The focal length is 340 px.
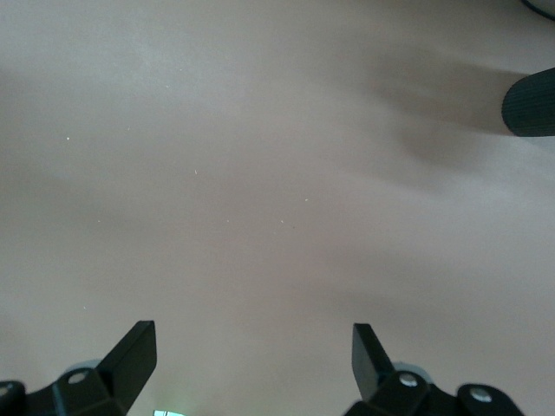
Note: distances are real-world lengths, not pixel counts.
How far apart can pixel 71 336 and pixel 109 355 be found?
2.110 feet

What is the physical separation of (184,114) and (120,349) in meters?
0.486

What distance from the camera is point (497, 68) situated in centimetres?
52.7

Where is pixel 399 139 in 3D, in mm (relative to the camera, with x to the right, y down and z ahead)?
(197, -116, 551)

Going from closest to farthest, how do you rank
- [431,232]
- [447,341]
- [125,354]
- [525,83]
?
[125,354], [525,83], [431,232], [447,341]

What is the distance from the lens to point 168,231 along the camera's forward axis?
0.590 m

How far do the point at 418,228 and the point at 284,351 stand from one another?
1.090ft

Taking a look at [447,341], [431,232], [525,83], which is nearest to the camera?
[525,83]

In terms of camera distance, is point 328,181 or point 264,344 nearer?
point 328,181

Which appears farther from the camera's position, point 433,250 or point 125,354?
point 433,250

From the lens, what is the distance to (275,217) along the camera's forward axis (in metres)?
0.580

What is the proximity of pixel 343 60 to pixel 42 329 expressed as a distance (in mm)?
732

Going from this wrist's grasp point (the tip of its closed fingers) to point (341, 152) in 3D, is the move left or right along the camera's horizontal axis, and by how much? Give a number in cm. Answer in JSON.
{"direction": "right", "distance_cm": 11.3}

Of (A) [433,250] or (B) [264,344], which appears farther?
(B) [264,344]

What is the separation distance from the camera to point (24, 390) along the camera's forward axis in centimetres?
11.1

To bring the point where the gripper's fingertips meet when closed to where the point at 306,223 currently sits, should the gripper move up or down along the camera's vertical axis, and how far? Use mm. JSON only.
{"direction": "up", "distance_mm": 36}

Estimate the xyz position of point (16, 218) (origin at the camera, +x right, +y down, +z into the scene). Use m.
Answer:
(-0.470, 0.017, 0.592)

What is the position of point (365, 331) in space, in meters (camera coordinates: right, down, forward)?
(0.035, 0.050, 0.136)

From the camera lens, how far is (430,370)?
24.76 inches

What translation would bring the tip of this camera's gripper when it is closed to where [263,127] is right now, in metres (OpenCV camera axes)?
(-0.016, -0.194, 0.389)

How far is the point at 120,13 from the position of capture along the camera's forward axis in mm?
526

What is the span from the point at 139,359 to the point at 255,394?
0.598 meters

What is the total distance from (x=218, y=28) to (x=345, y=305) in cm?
51.6

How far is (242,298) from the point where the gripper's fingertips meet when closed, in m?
0.462

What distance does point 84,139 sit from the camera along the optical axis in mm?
563

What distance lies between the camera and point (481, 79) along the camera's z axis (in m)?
0.530

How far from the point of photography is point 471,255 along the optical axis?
585 millimetres
